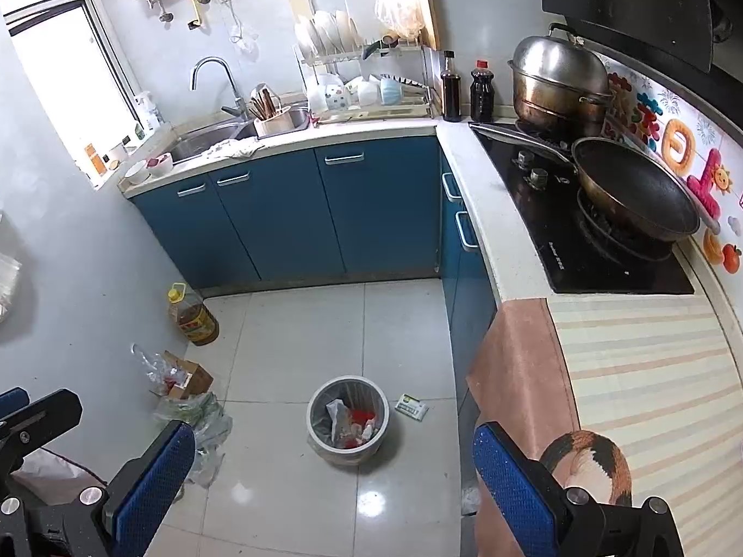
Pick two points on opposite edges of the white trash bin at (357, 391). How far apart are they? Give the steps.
True size ~ 28.2 cm
Opposite edges: (348, 375), (348, 465)
Apparent size = 465 - 375 = 90 px
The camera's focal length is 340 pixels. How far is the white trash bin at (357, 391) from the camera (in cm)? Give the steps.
Depth = focal length * true size / apparent size = 340 * 28.2 / 90 = 106.5 cm
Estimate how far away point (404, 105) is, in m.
0.925
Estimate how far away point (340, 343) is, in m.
1.440
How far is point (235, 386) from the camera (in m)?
1.422
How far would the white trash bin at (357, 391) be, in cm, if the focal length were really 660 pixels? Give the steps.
Depth = focal length * true size / apparent size = 660 * 28.2 / 90 = 206.8 cm
